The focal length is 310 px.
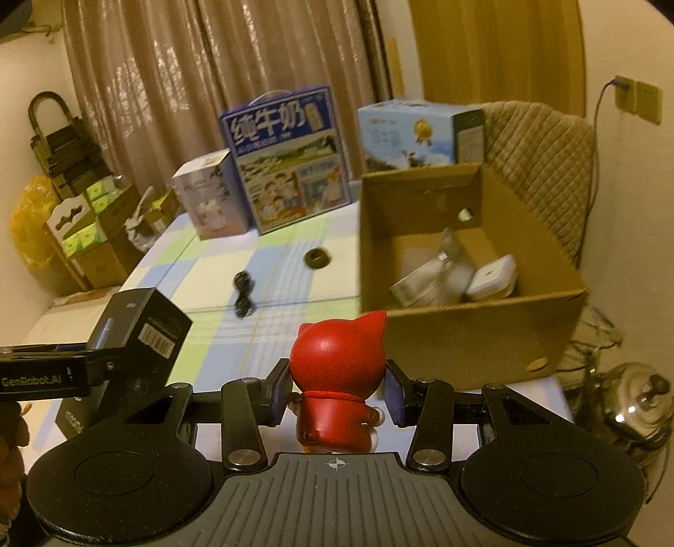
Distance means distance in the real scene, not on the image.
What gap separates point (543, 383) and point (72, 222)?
1884mm

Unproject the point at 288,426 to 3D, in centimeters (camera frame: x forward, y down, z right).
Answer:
(32.0, 14.8, -5.2)

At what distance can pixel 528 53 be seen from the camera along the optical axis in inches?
20.14

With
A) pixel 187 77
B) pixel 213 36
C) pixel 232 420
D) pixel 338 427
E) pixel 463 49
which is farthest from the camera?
pixel 187 77

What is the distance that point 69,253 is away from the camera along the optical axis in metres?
1.028

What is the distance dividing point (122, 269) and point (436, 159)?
1301mm

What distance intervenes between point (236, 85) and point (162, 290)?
1.265 metres

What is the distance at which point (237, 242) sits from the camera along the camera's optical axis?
2.207 feet

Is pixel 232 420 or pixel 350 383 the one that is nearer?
pixel 232 420

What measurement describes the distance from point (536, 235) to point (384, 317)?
0.908 ft

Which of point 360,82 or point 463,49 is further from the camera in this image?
point 360,82

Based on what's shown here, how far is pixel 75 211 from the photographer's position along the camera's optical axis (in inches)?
47.85

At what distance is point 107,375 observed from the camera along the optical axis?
144mm

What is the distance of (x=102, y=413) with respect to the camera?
13.5 centimetres

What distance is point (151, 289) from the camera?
19.4 centimetres

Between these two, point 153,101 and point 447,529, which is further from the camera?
point 153,101

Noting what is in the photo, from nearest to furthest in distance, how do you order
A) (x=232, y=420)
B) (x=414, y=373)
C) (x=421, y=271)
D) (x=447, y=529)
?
(x=447, y=529) → (x=232, y=420) → (x=414, y=373) → (x=421, y=271)

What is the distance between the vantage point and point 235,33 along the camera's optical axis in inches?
44.15

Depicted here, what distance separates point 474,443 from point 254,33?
1714 millimetres

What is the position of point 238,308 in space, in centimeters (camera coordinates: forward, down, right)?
(48.4, 2.7, -15.5)

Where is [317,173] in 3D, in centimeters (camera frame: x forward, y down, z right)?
(63.1, -24.6, -3.9)

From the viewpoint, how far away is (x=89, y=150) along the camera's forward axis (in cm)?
144.0

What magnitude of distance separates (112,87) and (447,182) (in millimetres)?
1981
